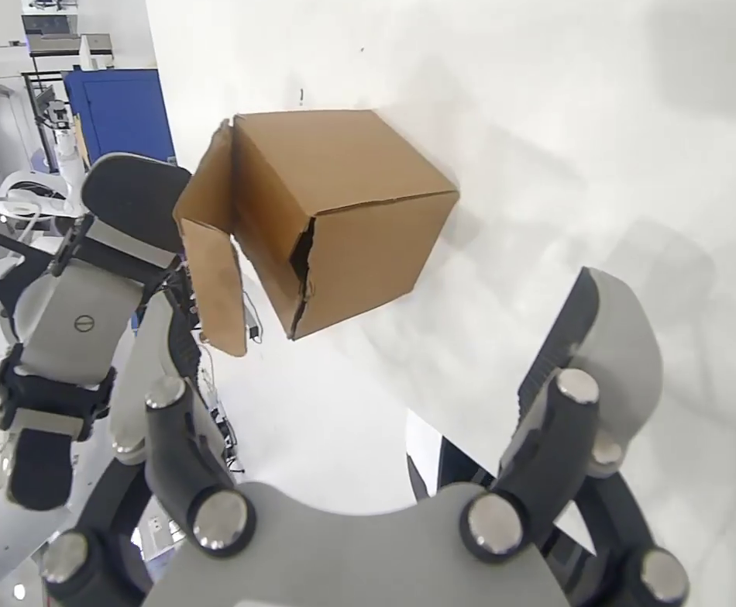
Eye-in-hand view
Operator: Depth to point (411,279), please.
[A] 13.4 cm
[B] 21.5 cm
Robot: [B]
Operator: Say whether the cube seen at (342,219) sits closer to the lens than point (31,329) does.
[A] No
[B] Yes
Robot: [B]
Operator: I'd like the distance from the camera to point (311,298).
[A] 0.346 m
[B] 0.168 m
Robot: [B]
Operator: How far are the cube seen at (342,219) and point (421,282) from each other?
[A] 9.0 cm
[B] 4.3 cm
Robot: [A]
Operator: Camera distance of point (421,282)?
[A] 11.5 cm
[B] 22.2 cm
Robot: [B]
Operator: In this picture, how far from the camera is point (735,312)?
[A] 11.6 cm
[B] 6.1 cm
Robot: [A]
